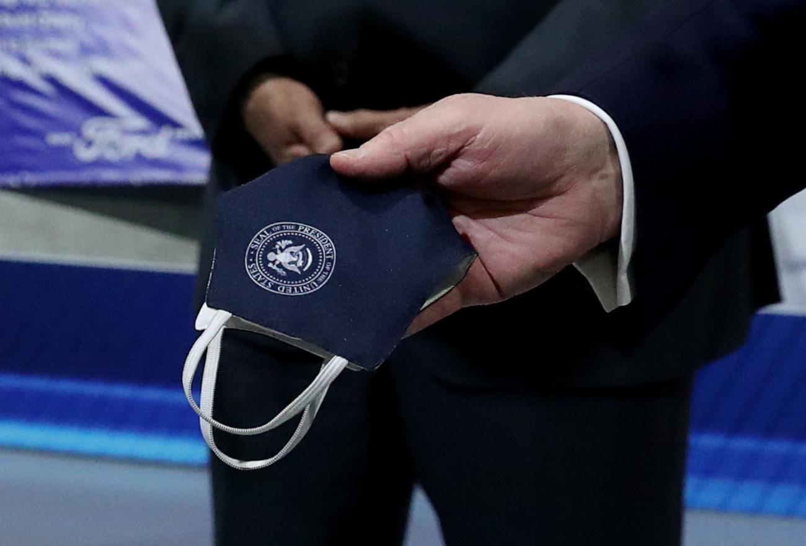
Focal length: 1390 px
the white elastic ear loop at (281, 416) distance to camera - 79.5 centimeters
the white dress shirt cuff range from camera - 85.9 centimeters
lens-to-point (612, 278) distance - 86.0 centimeters
